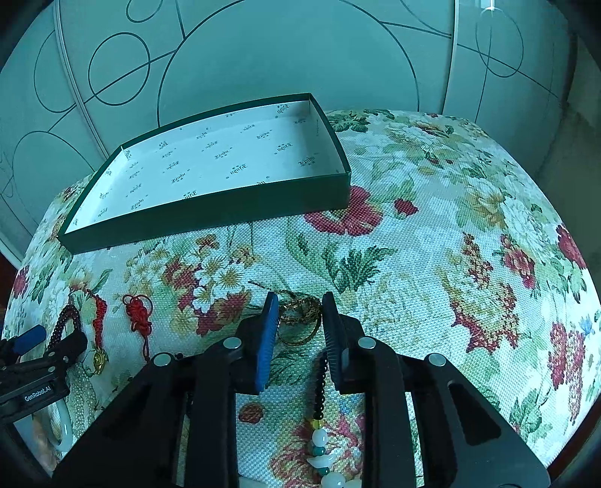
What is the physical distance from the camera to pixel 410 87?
1.051ft

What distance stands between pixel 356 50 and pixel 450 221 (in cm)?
31.2

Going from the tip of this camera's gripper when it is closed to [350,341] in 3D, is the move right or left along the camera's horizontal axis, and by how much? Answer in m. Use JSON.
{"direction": "right", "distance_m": 0.018}

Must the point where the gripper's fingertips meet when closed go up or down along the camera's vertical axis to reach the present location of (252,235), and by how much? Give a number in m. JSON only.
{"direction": "up", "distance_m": 0.041}

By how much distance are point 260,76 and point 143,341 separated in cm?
38.1

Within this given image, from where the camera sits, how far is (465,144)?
0.25 metres

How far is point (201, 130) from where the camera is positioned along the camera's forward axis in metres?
0.30

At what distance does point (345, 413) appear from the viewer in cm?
9.5

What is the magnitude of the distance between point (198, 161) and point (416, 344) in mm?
286

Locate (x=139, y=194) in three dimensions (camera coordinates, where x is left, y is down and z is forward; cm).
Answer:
(19.9, -5.9, 23.0)

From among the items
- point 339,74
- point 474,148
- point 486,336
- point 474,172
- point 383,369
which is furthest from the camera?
point 339,74

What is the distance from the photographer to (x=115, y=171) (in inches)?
10.82

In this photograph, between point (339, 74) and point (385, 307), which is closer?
point (385, 307)

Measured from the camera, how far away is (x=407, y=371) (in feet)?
0.22

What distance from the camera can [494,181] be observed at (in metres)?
0.20

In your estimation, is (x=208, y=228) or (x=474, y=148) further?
(x=474, y=148)

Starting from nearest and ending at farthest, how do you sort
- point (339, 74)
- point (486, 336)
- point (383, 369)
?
point (383, 369) < point (486, 336) < point (339, 74)

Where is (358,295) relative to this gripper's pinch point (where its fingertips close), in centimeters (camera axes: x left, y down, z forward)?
(-3.4, -0.4, 0.8)

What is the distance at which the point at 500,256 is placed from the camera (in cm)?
14.0

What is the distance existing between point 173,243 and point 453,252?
0.23 meters

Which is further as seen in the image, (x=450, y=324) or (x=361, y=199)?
(x=361, y=199)

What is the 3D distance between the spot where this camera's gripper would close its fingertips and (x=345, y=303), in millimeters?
26

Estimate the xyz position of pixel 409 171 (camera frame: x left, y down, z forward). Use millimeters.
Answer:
(-110, -72, 210)

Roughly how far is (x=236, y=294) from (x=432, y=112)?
0.48 metres

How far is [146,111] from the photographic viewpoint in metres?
0.30

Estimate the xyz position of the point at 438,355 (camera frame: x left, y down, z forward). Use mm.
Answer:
(-50, 42, 67)
